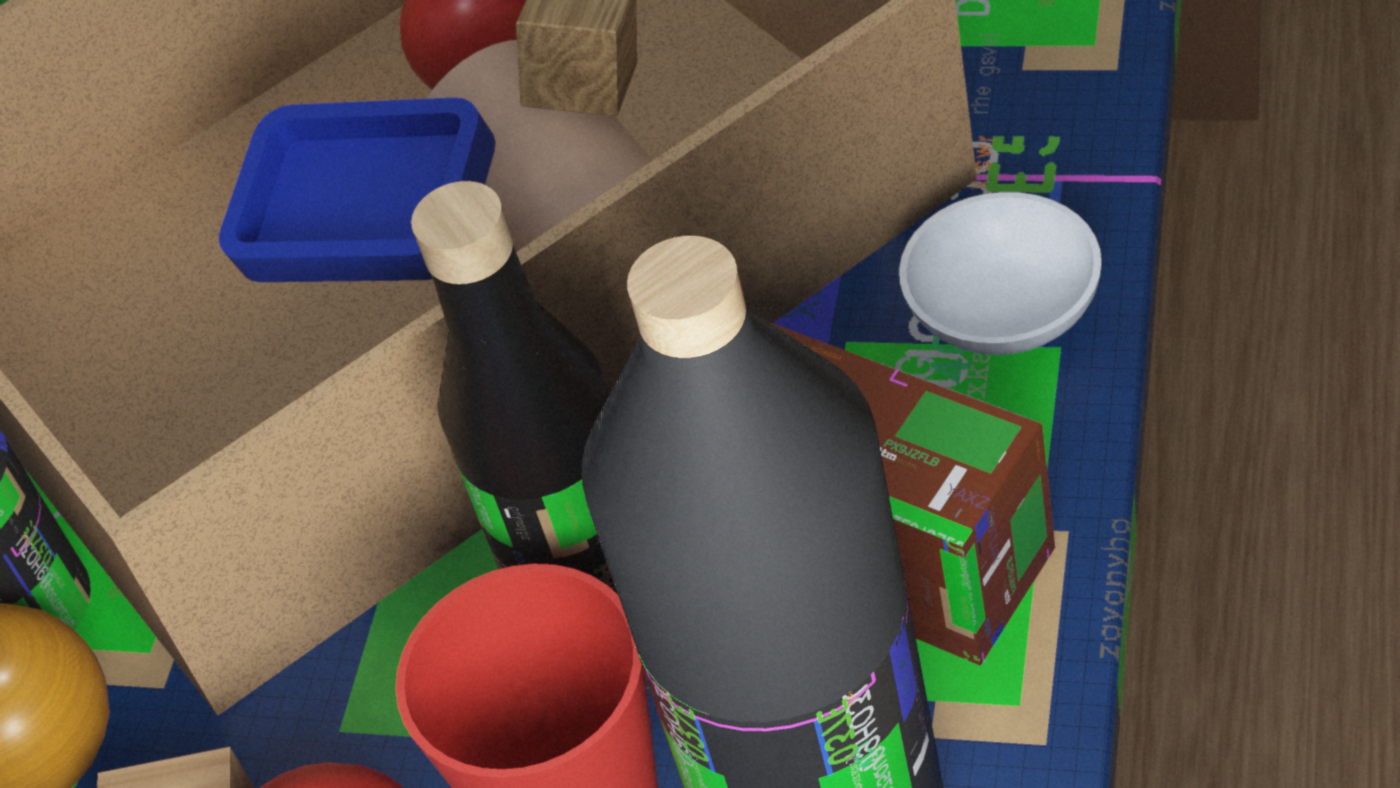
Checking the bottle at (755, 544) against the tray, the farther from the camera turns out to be the tray.
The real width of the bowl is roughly 82mm.
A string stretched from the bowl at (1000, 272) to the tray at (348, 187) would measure 278mm.
